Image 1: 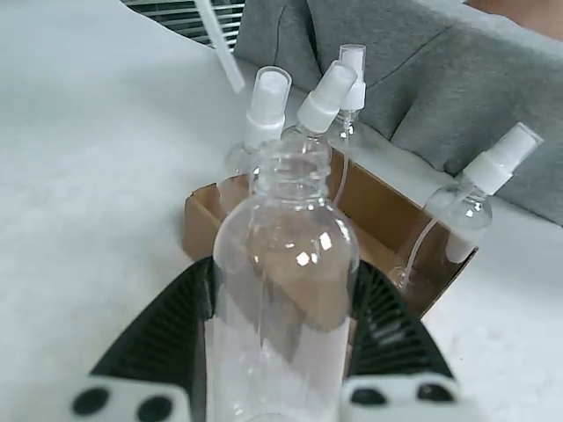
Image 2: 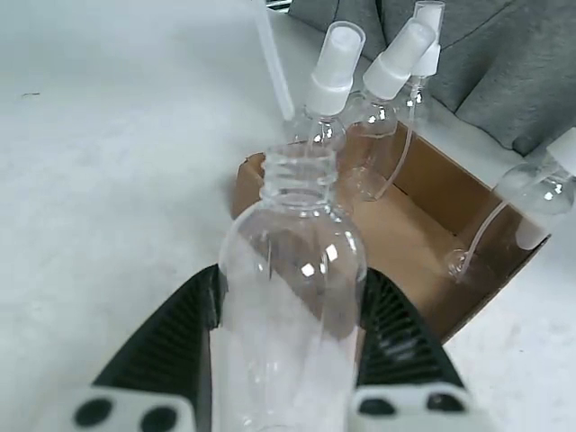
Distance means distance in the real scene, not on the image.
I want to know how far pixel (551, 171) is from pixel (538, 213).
That's roughly 2.7 centimetres.
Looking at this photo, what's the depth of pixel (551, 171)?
Roughly 22.4 centimetres.
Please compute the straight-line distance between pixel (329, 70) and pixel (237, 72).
Straight line: 27.3 centimetres.
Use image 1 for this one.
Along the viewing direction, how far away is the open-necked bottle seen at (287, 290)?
About 12.3 centimetres from the camera.
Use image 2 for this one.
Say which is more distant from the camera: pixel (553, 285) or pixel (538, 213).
Looks like pixel (553, 285).
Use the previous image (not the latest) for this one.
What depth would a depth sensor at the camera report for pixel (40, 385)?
Somewhere near 20.8 centimetres.
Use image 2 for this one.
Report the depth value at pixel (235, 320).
That's 12.8 centimetres.
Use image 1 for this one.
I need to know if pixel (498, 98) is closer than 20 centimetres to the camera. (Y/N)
N.
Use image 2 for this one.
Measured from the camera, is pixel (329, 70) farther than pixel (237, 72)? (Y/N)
N.
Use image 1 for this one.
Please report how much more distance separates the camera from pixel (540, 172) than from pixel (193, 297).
Something like 24.4 centimetres.
